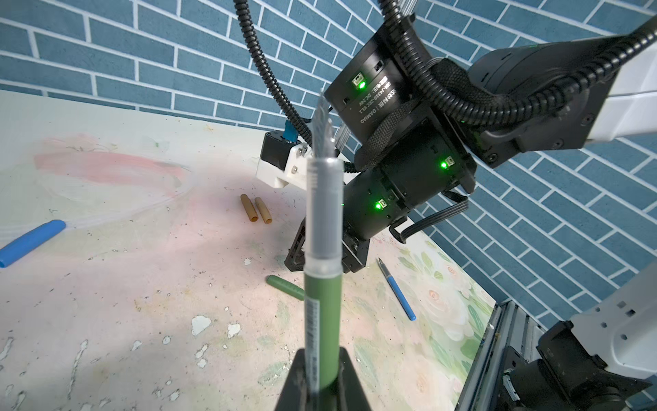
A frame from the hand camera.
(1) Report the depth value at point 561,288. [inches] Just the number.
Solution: 21.8
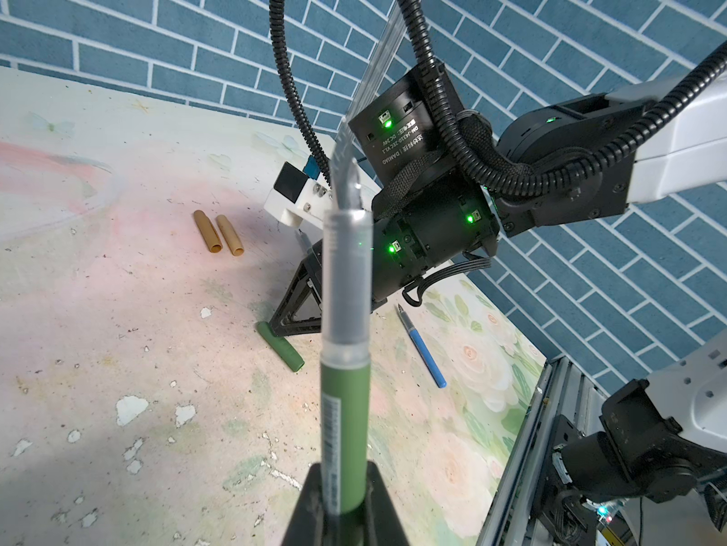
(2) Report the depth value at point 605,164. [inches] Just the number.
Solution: 6.5
